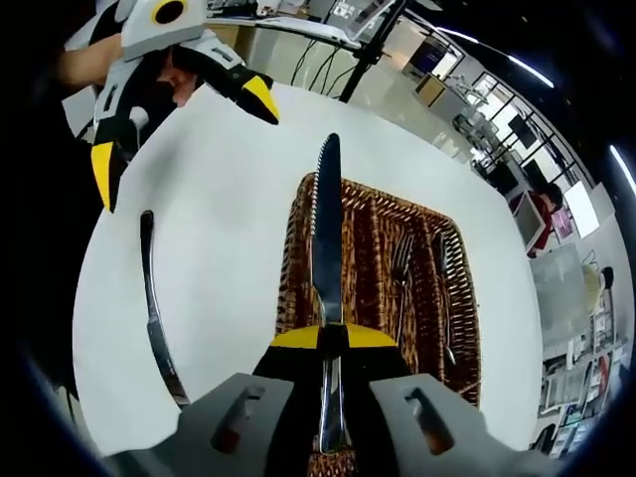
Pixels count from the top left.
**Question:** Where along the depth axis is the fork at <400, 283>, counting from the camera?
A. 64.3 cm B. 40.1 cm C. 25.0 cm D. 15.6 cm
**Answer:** C

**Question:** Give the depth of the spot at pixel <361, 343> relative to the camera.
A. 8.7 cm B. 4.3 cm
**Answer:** A

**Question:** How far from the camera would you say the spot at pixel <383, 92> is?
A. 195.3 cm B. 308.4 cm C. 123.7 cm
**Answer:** B

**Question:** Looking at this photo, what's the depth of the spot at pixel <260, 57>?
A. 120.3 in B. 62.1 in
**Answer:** B

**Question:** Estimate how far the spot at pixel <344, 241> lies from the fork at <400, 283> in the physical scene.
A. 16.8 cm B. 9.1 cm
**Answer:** B

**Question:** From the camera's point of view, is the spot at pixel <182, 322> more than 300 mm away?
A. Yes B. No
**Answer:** B

